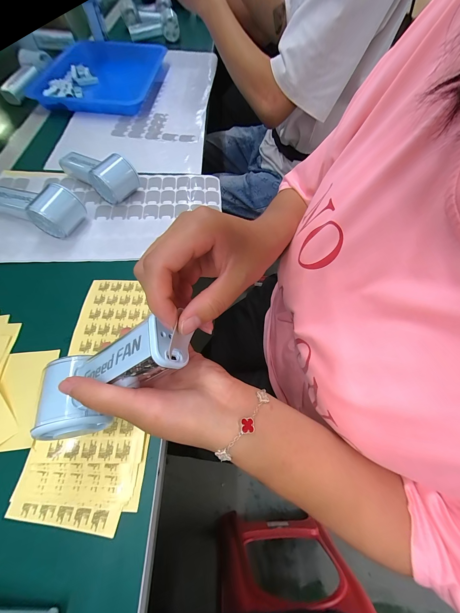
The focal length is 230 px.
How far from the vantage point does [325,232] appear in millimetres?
208

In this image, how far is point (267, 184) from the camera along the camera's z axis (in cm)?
67.0

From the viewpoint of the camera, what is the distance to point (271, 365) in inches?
14.90

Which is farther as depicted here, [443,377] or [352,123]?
[352,123]

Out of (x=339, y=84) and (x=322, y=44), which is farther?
(x=339, y=84)

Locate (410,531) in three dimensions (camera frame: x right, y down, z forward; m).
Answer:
(0.140, 0.174, 0.181)

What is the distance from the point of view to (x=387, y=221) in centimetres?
17.7

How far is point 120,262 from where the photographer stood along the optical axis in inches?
13.94

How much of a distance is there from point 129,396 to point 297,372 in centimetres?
24.1

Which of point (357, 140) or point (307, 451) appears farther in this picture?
point (357, 140)

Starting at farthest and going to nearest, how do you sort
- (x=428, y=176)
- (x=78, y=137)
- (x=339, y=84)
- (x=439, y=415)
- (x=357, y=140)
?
(x=78, y=137)
(x=339, y=84)
(x=357, y=140)
(x=428, y=176)
(x=439, y=415)

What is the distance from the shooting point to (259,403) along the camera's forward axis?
0.173 m

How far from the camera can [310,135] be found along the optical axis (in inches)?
21.33

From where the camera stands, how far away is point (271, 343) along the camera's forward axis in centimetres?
37.5

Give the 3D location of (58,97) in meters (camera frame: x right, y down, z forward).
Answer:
(-0.387, -0.474, 0.530)

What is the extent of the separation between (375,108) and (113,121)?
0.577 meters

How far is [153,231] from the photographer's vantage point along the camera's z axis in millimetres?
379

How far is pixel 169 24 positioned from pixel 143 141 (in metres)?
0.496

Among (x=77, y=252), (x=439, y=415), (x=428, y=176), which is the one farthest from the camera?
(x=77, y=252)

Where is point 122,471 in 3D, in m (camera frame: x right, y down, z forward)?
(-0.107, 0.165, 0.234)

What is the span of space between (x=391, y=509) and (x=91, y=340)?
0.336 meters

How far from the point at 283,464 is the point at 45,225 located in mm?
431

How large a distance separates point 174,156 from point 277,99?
0.244 meters
